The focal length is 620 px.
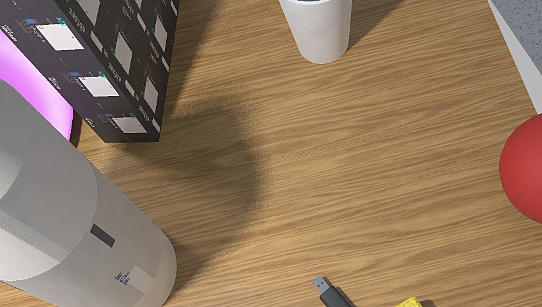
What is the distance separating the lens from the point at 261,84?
56.0 centimetres

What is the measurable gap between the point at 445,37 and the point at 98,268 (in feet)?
1.161

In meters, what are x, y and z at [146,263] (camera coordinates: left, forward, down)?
(0.087, 0.438, 0.077)

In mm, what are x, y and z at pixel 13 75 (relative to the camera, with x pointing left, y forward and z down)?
(247, 601, -75)

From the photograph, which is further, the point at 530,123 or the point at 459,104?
the point at 459,104

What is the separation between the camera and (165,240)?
0.491 meters

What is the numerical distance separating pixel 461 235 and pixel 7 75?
0.441 meters

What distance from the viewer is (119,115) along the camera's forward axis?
50.9 centimetres

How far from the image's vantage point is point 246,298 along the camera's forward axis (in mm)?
481

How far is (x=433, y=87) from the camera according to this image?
0.531 m

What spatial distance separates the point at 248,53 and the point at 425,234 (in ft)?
0.754

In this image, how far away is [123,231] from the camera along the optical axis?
0.397 m

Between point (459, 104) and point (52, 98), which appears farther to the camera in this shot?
point (52, 98)

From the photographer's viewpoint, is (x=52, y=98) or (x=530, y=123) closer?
(x=530, y=123)

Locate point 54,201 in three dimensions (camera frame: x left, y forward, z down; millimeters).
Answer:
(110, 317, 25)

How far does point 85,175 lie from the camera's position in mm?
351

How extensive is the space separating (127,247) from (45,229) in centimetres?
9.1

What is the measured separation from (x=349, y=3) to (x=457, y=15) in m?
0.119

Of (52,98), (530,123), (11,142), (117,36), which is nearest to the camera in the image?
(11,142)

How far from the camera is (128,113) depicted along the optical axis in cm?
50.5

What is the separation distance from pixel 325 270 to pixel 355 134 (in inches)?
4.67

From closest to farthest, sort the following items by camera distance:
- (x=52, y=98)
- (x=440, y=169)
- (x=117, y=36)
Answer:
(x=117, y=36), (x=440, y=169), (x=52, y=98)

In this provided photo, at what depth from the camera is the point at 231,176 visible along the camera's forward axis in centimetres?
52.7
